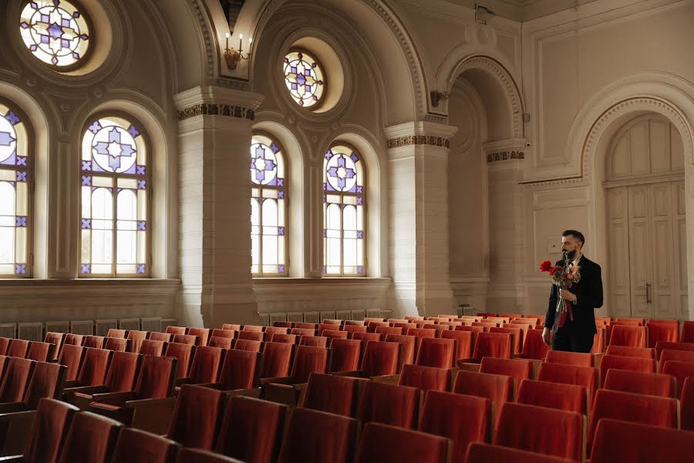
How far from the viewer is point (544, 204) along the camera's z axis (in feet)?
56.0

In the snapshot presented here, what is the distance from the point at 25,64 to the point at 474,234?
10.4m

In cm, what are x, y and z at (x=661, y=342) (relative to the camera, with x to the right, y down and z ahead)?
(289, 102, 693)

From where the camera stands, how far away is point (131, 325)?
12.4 metres

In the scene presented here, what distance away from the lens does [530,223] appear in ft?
57.0

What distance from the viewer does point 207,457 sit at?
2.97 m

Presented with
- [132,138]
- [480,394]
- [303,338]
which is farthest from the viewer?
[132,138]

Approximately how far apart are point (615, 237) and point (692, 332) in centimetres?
713

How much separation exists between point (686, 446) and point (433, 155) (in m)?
13.0

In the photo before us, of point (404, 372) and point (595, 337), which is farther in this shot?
point (595, 337)

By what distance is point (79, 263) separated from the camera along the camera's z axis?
1229 centimetres

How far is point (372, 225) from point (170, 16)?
239 inches

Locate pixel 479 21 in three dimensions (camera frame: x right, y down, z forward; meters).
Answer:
(2.94, -4.65, 16.73)

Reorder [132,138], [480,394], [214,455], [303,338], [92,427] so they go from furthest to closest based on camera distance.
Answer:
[132,138] → [303,338] → [480,394] → [92,427] → [214,455]

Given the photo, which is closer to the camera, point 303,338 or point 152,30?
point 303,338

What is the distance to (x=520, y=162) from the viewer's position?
17500mm

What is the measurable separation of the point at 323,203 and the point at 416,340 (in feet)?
26.1

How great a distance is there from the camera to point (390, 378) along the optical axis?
6.55m

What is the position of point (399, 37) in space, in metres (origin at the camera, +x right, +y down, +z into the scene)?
(1.07, -3.98, 15.46)

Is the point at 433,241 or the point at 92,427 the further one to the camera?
the point at 433,241

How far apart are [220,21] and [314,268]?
16.7ft

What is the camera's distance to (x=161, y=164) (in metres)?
13.2

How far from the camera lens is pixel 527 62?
1747 centimetres
